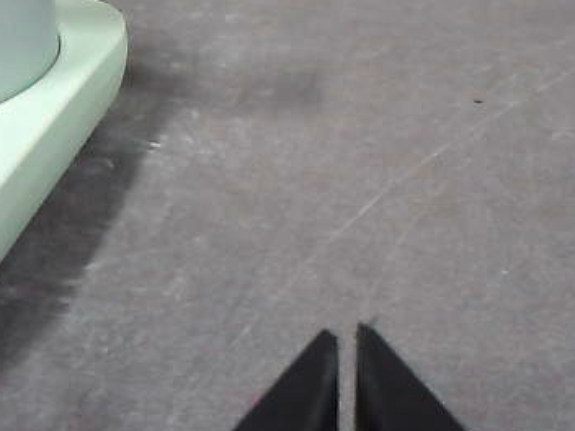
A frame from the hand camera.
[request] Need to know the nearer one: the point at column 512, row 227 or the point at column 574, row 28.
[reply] the point at column 512, row 227
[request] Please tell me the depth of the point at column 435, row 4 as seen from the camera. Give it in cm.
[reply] 56.9 cm
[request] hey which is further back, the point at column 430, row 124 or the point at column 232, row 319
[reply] the point at column 430, row 124
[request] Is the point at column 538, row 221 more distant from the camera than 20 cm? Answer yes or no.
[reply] yes
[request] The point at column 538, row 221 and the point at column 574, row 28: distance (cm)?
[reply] 26.1 cm
